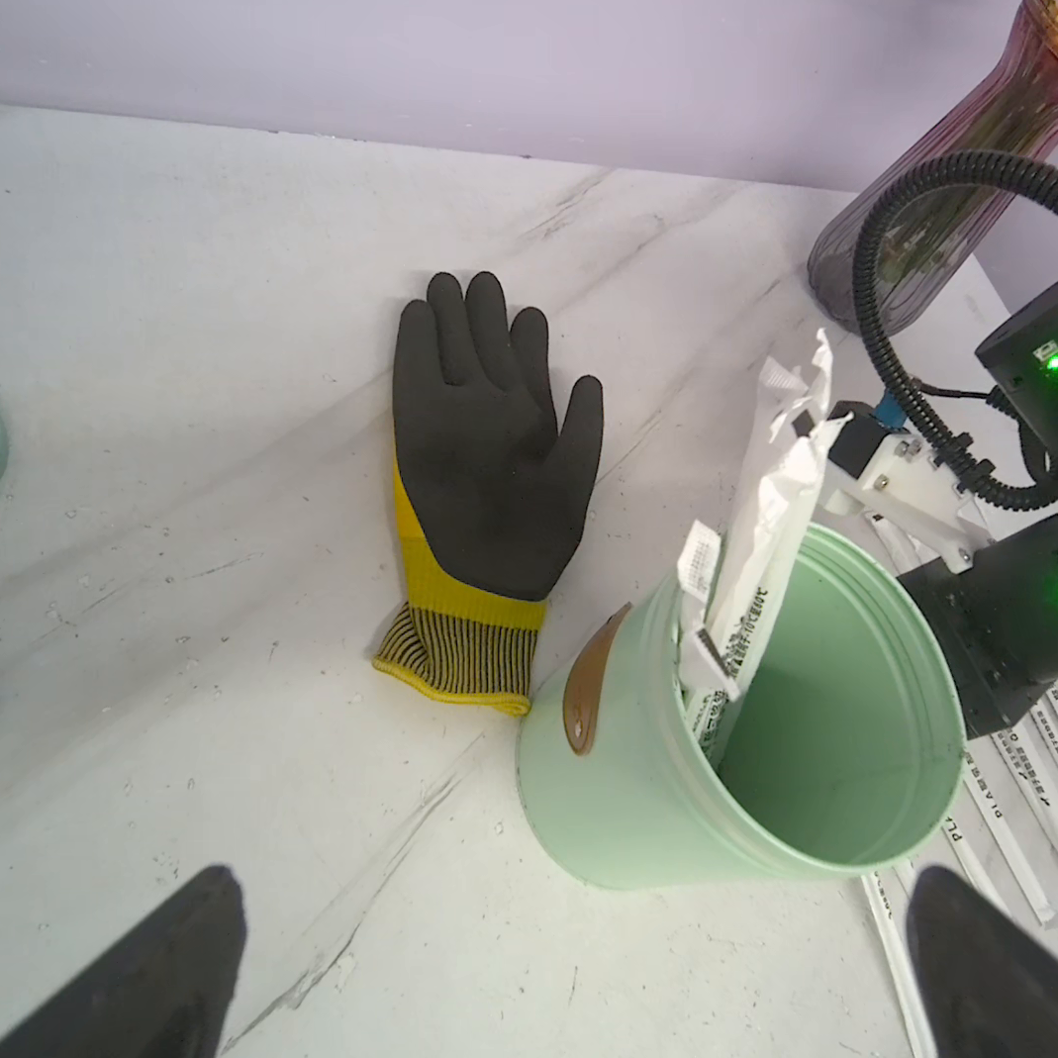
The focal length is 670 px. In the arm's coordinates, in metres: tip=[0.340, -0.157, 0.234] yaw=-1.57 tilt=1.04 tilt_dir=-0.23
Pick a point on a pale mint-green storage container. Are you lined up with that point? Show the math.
Pale mint-green storage container: at (826, 726)
Going straight down, the gripper lands at: (394, 930)
Gap right in the image ≈ 0.141 m
Gap up in the image ≈ 0.063 m
Image right, in the arm's axes = (cos(yaw), sin(yaw)) = (cos(-1.57), sin(-1.57)) = (0.001, -1.000)
Image up, in the arm's axes = (-sin(yaw), cos(yaw)) = (1.000, 0.001)
Move = gap right × image right + gap up × image up = 0.141 × (0.001, -1.000) + 0.063 × (1.000, 0.001) = (0.063, -0.141) m
Goal = tip + move = (0.340, -0.157) + (0.063, -0.141) = (0.403, -0.298) m
Distance to move = √(0.063² + (-0.141)²) = 0.154 m
Lined up (within 0.02 m)? 0.154 ≥ 0.02, so no
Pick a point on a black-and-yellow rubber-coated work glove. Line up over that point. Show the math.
Black-and-yellow rubber-coated work glove: at (496, 475)
Going straight down, the gripper lands at: (394, 930)
Gap right in the image ≈ 0.023 m
Gap up in the image ≈ 0.197 m
Image right, in the arm's axes = (cos(yaw), sin(yaw)) = (cos(-1.57), sin(-1.57)) = (0.001, -1.000)
Image up, in the arm's axes = (-sin(yaw), cos(yaw)) = (1.000, 0.001)
Move = gap right × image right + gap up × image up = 0.023 × (0.001, -1.000) + 0.197 × (1.000, 0.001) = (0.197, -0.023) m
Goal = tip + move = (0.340, -0.157) + (0.197, -0.023) = (0.537, -0.180) m
Distance to move = √(0.197² + (-0.023)²) = 0.198 m
Already lined up (within 0.02 m)? 0.198 ≥ 0.02, so no
